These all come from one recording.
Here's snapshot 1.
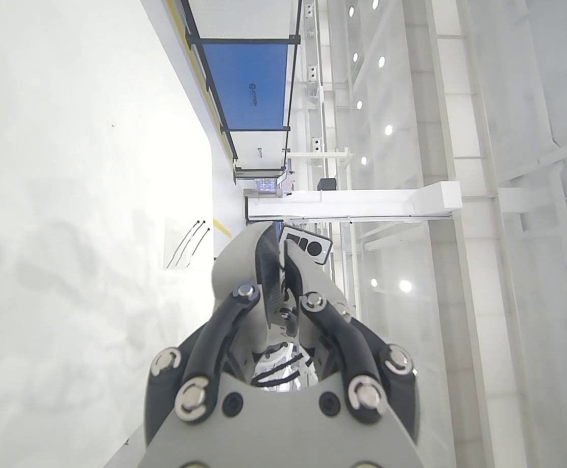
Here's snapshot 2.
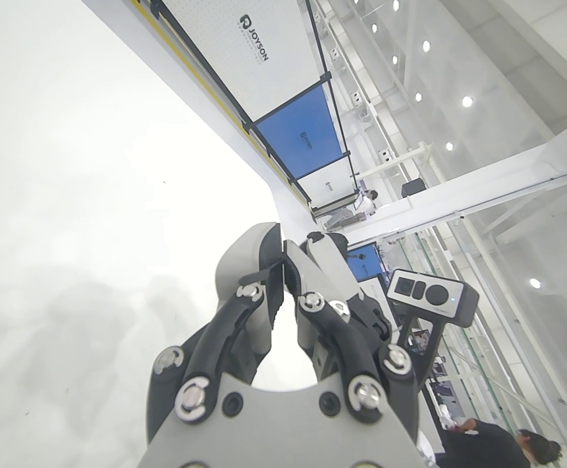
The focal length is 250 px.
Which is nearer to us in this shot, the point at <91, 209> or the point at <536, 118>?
point at <91, 209>

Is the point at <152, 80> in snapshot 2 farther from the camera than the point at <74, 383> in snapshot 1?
Yes

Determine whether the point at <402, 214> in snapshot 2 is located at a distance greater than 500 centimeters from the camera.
No

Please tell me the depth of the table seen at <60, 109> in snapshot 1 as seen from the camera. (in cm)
20

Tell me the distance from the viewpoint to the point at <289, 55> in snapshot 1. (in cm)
224

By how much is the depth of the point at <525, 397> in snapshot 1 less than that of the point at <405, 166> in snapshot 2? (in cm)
209

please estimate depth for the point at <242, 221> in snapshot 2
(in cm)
49

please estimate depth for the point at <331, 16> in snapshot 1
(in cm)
487

